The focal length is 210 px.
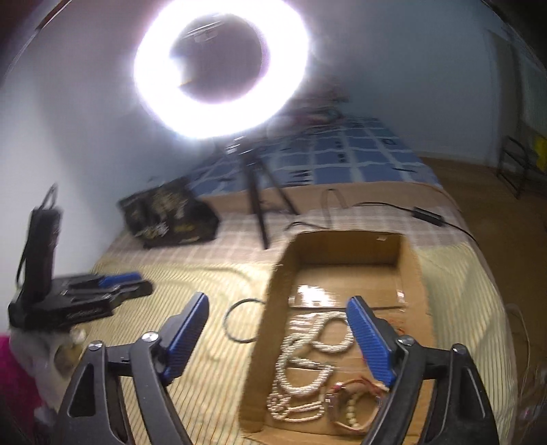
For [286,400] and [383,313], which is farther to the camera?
[383,313]

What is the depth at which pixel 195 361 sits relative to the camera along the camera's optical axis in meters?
0.238

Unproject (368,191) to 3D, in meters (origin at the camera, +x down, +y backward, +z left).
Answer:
(-0.108, -0.453, -0.219)

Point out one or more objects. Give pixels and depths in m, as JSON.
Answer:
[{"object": "cardboard box", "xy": [409, 260], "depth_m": 0.232}]

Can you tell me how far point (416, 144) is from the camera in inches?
48.66

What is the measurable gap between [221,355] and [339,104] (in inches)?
42.02

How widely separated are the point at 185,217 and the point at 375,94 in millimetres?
1458

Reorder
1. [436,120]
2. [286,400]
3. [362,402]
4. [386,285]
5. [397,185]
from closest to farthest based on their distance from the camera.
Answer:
1. [362,402]
2. [286,400]
3. [386,285]
4. [397,185]
5. [436,120]

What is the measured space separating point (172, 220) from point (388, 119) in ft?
4.995

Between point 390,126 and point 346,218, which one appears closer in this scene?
point 346,218

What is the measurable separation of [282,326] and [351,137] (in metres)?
0.906

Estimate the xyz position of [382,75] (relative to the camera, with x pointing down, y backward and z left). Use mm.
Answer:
(-1102, -969, -729)

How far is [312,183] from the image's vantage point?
0.566 metres

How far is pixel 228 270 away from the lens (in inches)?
13.93

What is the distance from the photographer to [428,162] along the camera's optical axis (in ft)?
3.917

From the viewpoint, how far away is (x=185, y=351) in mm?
75

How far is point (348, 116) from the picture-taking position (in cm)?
120.9

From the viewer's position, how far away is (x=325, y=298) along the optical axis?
0.272 metres
